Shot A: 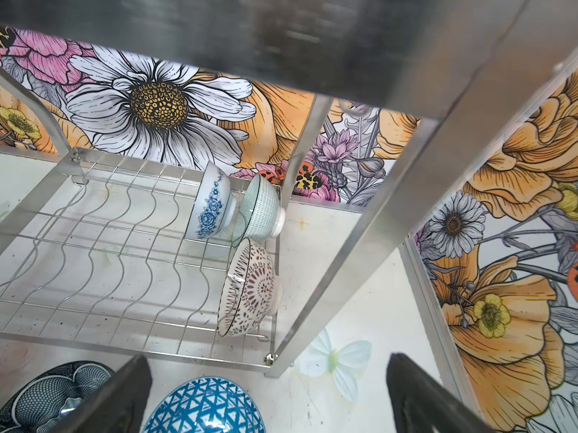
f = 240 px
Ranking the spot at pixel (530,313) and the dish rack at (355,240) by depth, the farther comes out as the spot at pixel (530,313).
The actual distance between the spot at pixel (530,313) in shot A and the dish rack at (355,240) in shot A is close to 41cm.
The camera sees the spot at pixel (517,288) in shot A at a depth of 39cm.
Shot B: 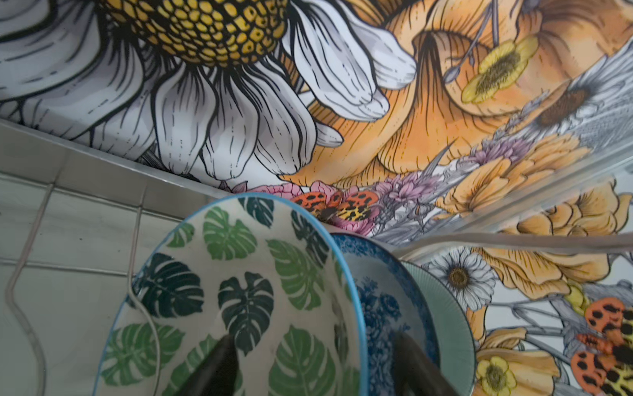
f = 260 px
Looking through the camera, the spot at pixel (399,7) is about 17cm away.
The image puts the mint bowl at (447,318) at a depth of 19cm.
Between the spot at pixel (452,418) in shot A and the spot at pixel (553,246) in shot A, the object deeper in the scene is the spot at pixel (553,246) in shot A.
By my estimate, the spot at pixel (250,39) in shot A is 6cm from the camera.
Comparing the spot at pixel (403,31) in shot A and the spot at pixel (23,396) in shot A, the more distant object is the spot at pixel (23,396) in shot A.
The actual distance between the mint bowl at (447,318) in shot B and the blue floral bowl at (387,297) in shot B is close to 6cm.
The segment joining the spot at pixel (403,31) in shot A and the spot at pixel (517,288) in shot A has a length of 47cm.
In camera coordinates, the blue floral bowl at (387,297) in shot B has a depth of 16cm.
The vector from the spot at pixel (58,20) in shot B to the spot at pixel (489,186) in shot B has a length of 53cm.
